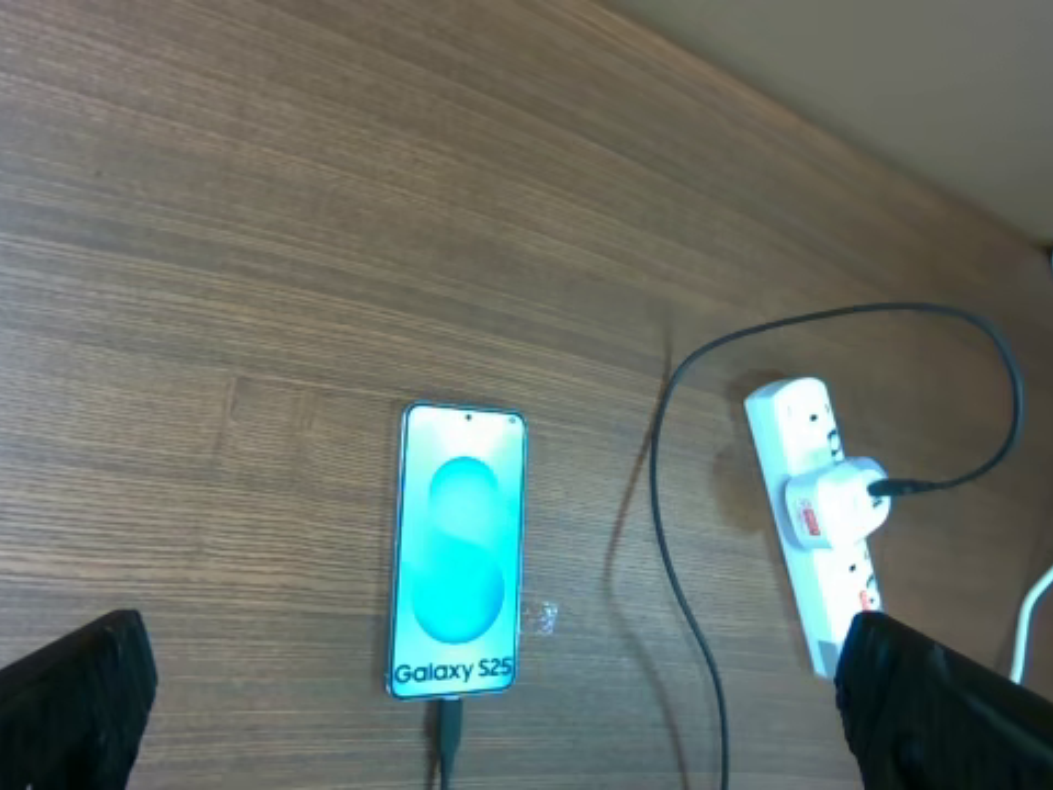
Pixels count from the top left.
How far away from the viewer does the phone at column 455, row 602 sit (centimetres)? about 36.2 cm
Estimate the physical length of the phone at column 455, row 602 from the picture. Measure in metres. about 0.146 m
